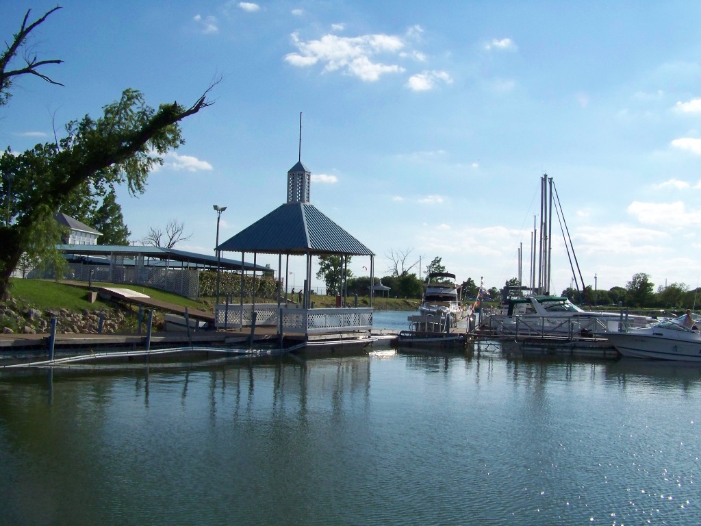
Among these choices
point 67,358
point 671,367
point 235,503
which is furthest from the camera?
point 671,367

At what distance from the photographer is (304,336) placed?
2595 cm

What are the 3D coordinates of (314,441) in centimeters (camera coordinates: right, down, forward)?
(-70, 349, 1274)

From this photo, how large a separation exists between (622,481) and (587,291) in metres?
47.7

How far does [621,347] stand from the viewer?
29.2 metres

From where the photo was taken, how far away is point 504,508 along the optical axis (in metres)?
9.60

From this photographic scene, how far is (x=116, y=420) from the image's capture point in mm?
13484

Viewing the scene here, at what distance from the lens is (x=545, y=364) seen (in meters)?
27.2

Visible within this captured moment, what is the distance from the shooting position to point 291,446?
12.3m

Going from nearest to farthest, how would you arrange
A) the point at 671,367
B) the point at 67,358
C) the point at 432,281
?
the point at 67,358 → the point at 671,367 → the point at 432,281

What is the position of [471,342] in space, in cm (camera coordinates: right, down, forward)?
(597, 391, 3219)

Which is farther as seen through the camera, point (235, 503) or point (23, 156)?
point (23, 156)

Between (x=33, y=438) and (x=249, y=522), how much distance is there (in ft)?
17.8

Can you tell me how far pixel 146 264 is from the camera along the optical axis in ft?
141

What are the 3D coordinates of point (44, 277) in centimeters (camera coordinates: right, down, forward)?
(-1618, 74, 3441)

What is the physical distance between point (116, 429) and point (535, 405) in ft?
34.8

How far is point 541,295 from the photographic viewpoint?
44.9 m

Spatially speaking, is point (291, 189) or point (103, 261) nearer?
point (291, 189)

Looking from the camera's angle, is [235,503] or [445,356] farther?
[445,356]

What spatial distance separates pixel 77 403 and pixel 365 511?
334 inches

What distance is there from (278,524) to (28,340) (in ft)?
44.1

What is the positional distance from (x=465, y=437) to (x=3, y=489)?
8.45m

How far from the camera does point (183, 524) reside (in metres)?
8.46
